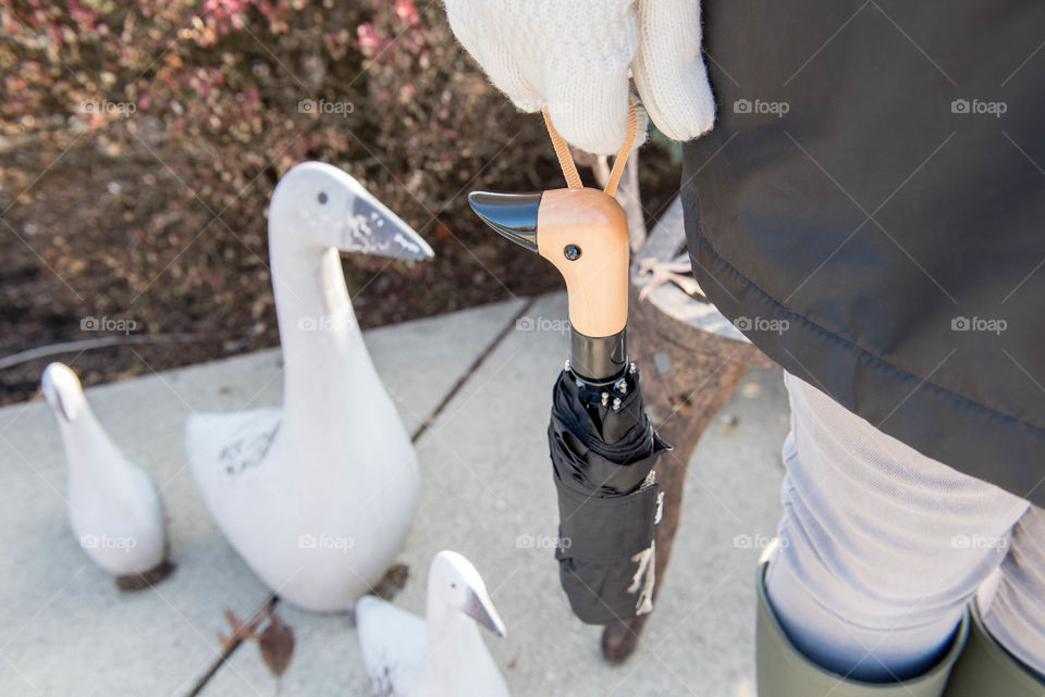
Guess how far the fallen leaf at <277, 646> is from the lens.
A) 1072 mm B) 597 mm
=> A
Does the umbrella at <594, 402> appear deeper in the image than the white ceramic duck figurine at <329, 417>?
A) No B) Yes
=> A
If I'm looking through this camera, how far away is the umbrella strap loop at <573, 165>?
A) 304 mm B) 641 mm C) 441 mm
=> B
Is the spot at pixel <816, 249> out past 700 mm from the camera?
A) Yes B) No
=> B
Tell me the distance between the white ceramic duck figurine at <329, 417> and the umbrella at <594, 402>.
A) 992 mm B) 636 mm C) 408 mm D) 1547 mm
=> C
Kindly provide the distance between the fallen leaf at <277, 646> and the umbrella strap loop at <573, 165>.
A) 1126 mm B) 1872 mm C) 677 mm
=> C
Calculate the distance from the spot at pixel <179, 0> to the spot at pixel <816, 249>.
A) 1253 mm B) 880 mm C) 1784 mm D) 2540 mm
=> A
